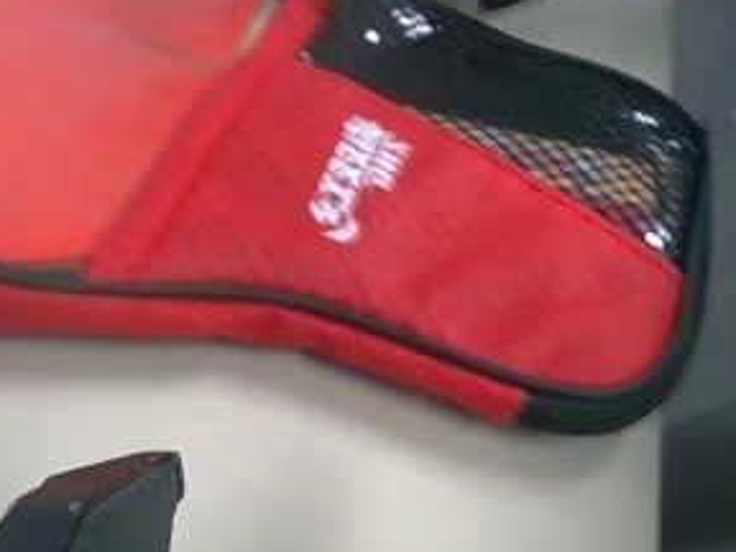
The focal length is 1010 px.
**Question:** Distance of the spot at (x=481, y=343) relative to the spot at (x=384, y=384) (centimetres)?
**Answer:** 2.4 centimeters

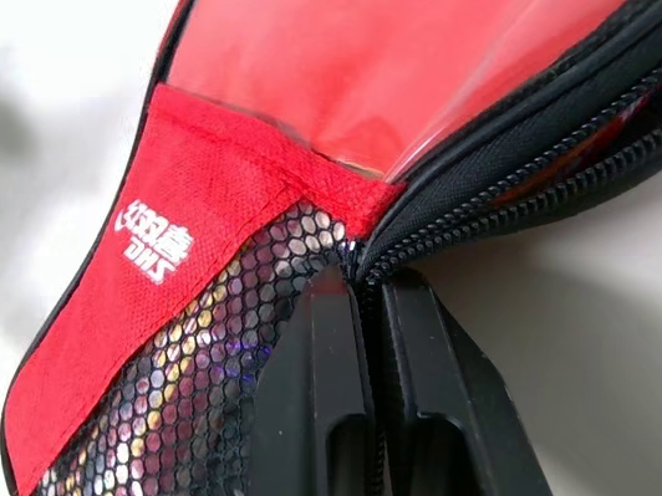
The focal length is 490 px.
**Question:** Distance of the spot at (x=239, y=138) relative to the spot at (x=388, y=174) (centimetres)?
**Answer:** 4.4 centimeters

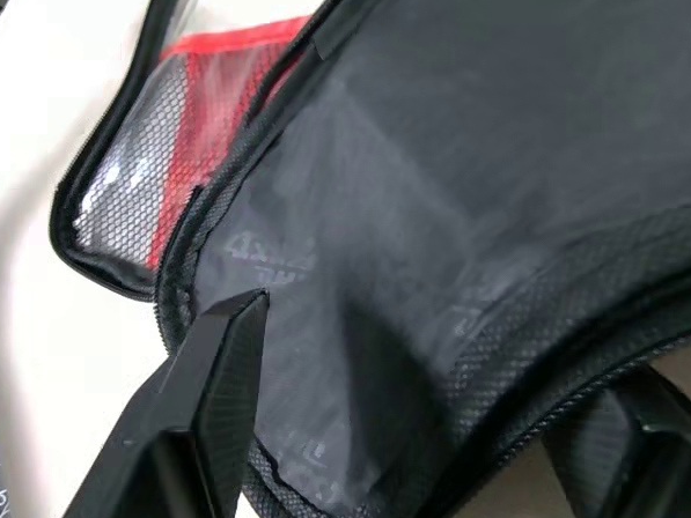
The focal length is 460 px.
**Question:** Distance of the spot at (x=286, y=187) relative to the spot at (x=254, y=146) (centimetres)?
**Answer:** 2.4 centimeters

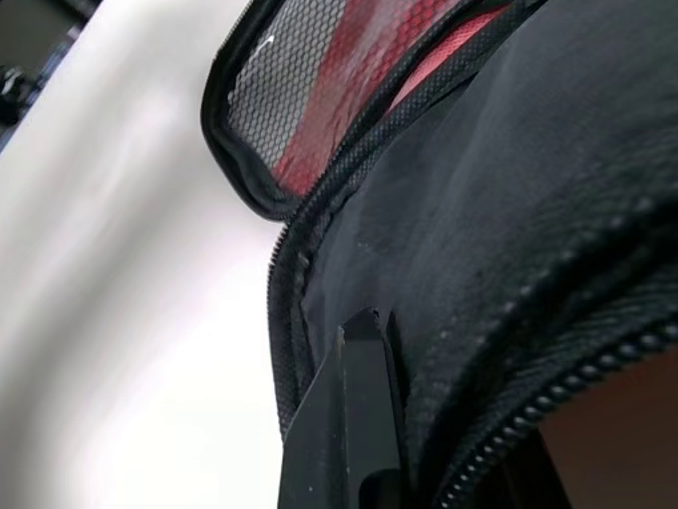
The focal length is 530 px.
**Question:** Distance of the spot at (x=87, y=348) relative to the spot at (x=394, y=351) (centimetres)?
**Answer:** 22.4 centimeters

